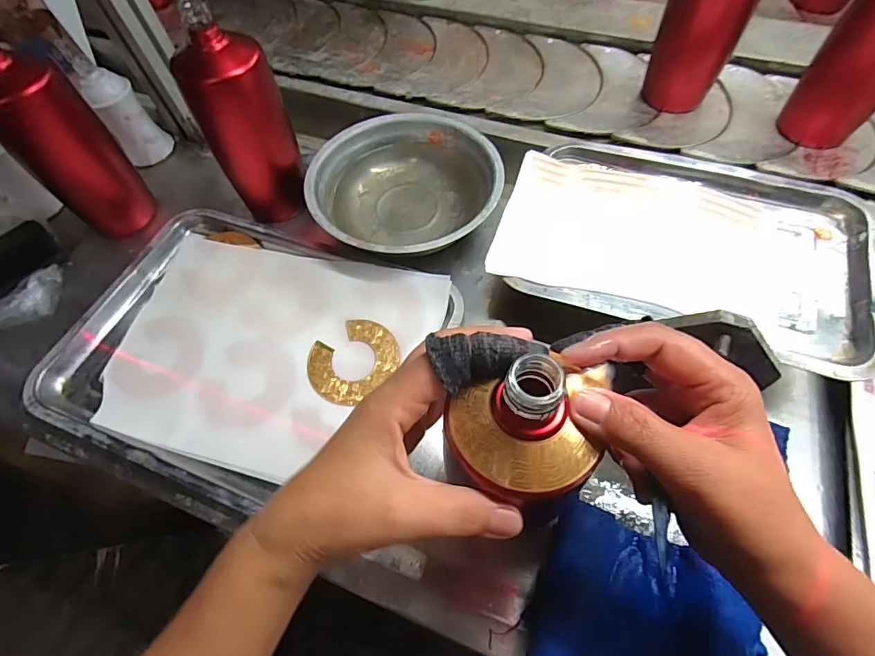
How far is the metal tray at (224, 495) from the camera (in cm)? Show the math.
Opposite edges: (270, 226), (148, 491)
Physical span: about 27.4 cm
Span in the image = sqrt((270 - 148)^2 + (491 - 226)^2) = 292 px
Focal length: about 460 px
Distance = focal length * physical span / span in the image = 460 * 27.4 / 292 = 43.2 cm
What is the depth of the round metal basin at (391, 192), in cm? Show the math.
Opposite edges: (304, 183), (505, 183)
Physical span: about 21.5 cm
Span in the image = 505 - 304 = 201 px
Distance = focal length * physical span / span in the image = 460 * 21.5 / 201 = 49.2 cm
